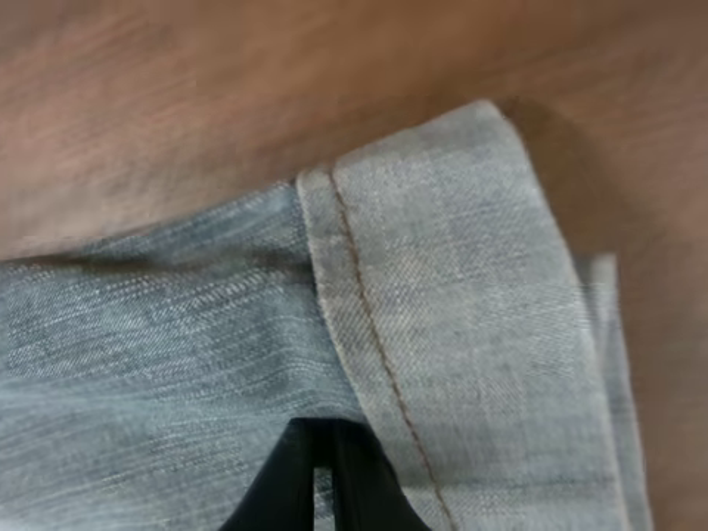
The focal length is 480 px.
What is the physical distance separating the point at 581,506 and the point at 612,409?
0.058 ft

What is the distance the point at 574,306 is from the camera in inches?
3.06

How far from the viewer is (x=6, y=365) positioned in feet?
0.343

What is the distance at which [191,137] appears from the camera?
10.2 centimetres

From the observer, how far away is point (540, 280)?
0.078 metres

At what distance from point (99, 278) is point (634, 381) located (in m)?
0.107

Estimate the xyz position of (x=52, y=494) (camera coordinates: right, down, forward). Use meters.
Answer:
(-0.071, 0.054, 0.109)

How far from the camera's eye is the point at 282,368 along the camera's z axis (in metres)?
0.088

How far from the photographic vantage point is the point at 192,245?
9.7 cm

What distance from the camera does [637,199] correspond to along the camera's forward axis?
87 mm

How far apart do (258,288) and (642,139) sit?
0.073 meters

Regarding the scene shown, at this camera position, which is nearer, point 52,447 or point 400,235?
point 400,235

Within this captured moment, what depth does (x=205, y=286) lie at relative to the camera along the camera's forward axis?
0.092 metres

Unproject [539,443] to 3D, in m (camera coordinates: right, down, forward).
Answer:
(0.031, 0.030, 0.081)

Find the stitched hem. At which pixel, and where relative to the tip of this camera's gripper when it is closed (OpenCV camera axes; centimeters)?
(457, 295), offset (2.1, -3.0, -1.5)

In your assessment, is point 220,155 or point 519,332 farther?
point 220,155

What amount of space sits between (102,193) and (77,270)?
0.064 ft
